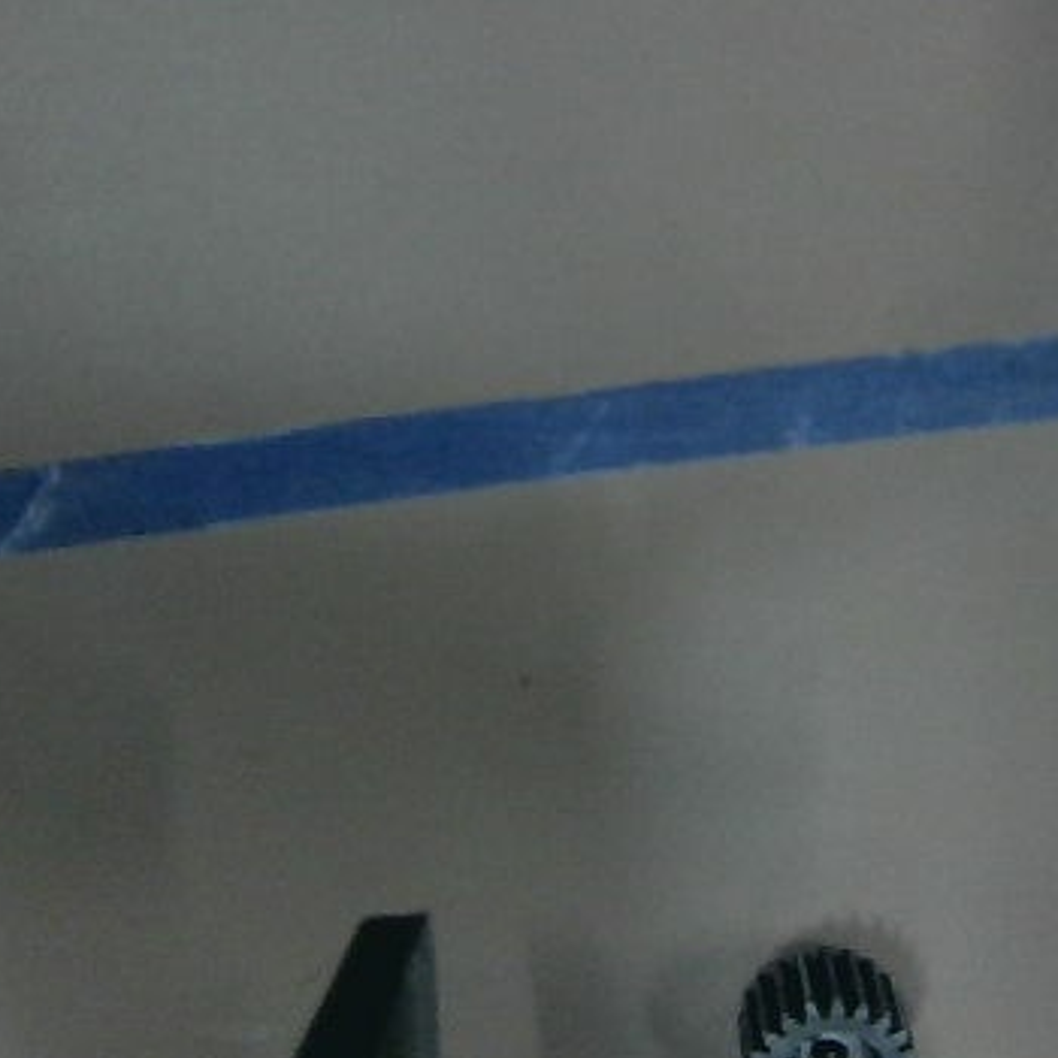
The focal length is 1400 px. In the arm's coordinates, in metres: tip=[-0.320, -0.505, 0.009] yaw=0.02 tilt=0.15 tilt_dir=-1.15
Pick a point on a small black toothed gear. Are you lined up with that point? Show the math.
Small black toothed gear: pixel (820, 1023)
Where the gripper would land: (775, 873)
Error right in the picture ≈ 0.005 m
Error up in the picture ≈ -0.016 m
Picture right, in the arm's axes = (cos(yaw), sin(yaw)) = (cos(0.02), sin(0.02)) = (1.000, 0.020)
Picture up, in the arm's axes = (-sin(yaw), cos(yaw)) = (-0.020, 1.000)
Move = error right * picture right + error up * picture up = 0.005 * (1.000, 0.020) + (-0.016) * (-0.020, 1.000) = (0.005, -0.016) m
New position = tip + move = (-0.320, -0.505) + (0.005, -0.016) = (-0.315, -0.521) m
Length of the move = sqrt(0.005^2 + (-0.016)^2) = 0.017 m
Lined up (within 0.02 m)? 0.017 < 0.02, so yes
